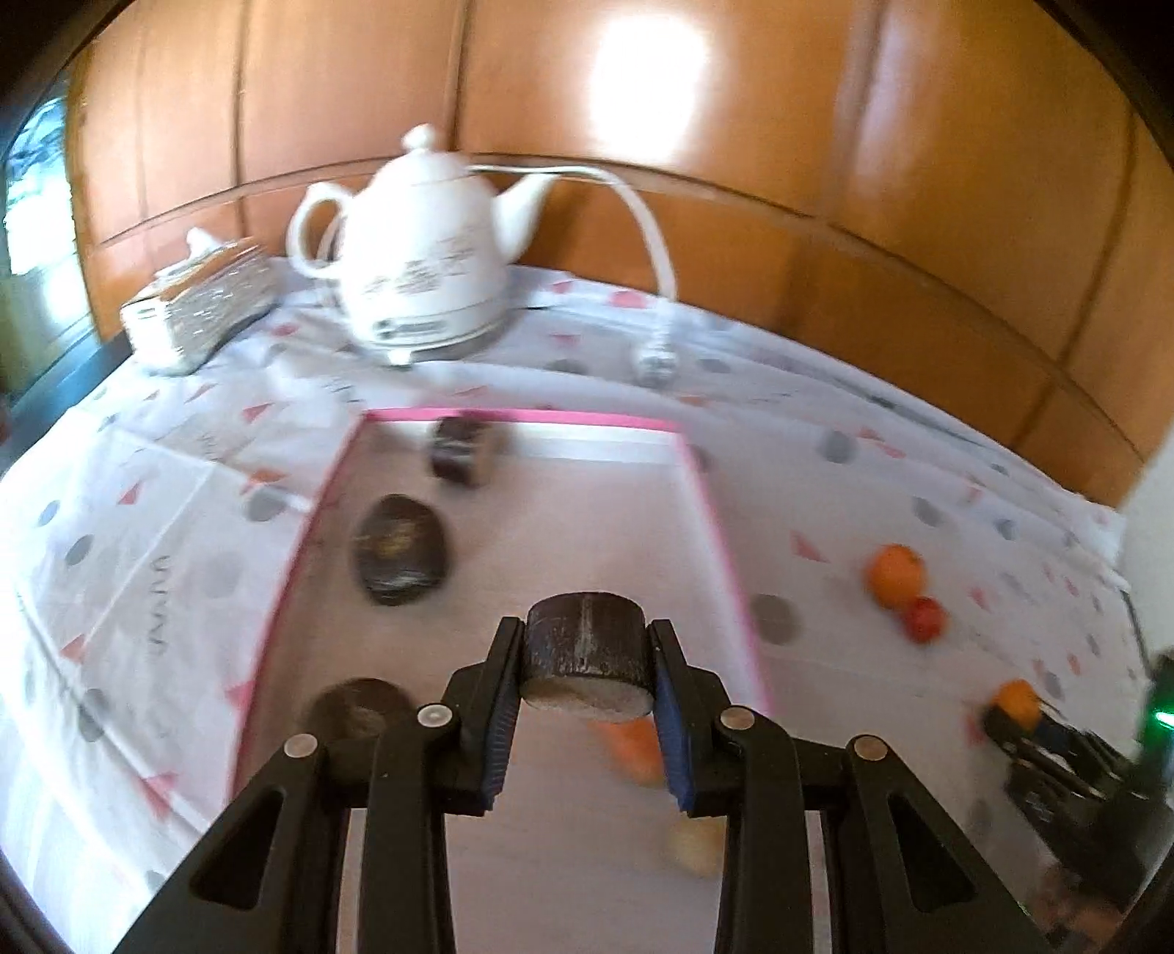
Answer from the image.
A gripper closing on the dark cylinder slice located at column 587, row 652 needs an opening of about 1 inch.
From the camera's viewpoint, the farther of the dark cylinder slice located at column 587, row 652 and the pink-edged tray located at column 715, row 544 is the pink-edged tray.
